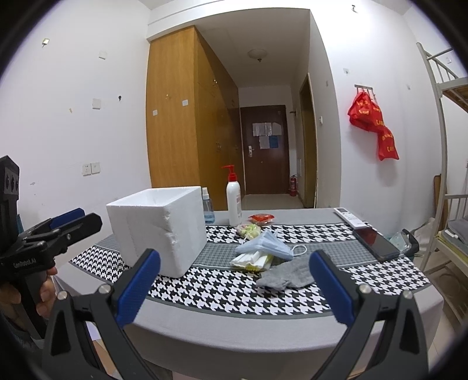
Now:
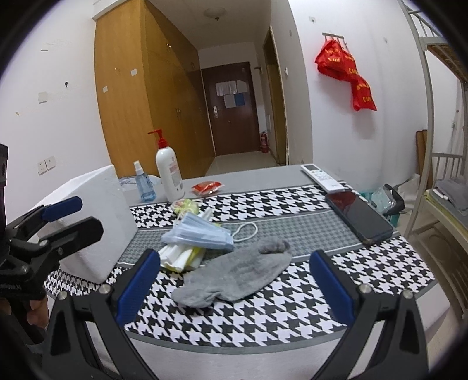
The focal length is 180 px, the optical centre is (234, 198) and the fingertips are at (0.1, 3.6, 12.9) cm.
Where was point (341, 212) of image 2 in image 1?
[364, 241]
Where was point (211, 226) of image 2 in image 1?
[279, 242]
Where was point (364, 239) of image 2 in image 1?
[379, 257]
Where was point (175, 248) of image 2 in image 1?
[256, 253]
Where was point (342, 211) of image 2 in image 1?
[364, 240]
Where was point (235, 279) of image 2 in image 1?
[297, 276]
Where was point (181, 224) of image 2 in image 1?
[262, 237]
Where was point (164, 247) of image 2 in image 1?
[241, 254]
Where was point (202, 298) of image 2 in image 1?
[280, 283]
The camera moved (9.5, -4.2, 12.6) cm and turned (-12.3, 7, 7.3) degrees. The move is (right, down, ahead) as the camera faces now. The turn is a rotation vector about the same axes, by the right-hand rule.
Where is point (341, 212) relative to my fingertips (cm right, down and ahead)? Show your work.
Match in image 1: (364, 241)
Lens distortion: too large to triangulate
Estimated depth ≈ 29.8 cm
Right of the camera ≈ 20.5 cm
Down from the camera ≈ 2.7 cm
Offset = (right, down, depth) - fingertips = (20.5, 2.7, 29.8) - (0.1, 3.6, 12.9) = (20.4, -0.9, 16.9) cm
Between the fingers? no
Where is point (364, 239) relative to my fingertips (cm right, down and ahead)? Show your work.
Match in image 1: (379, 257)
Lens distortion: too large to triangulate
Estimated depth ≈ 22.7 cm
Right of the camera ≈ 21.0 cm
Down from the camera ≈ 6.6 cm
Offset = (right, down, depth) - fingertips = (21.0, 6.6, 22.7) - (0.1, 3.6, 12.9) = (20.9, 3.0, 9.8) cm
Between the fingers? no
